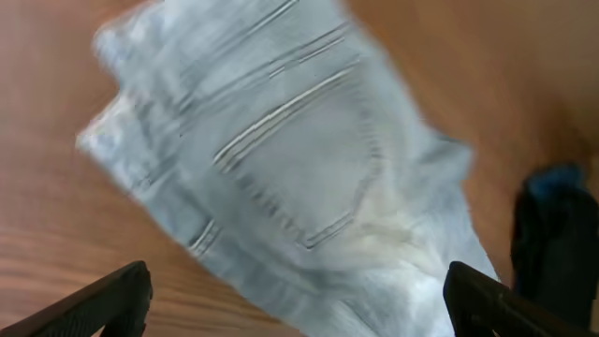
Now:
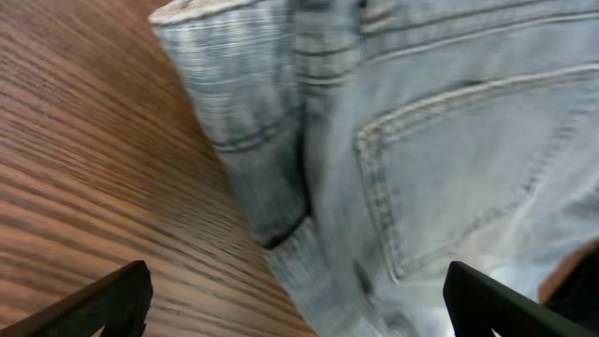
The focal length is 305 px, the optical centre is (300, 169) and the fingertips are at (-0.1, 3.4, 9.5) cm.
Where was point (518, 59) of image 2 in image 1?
[296, 82]
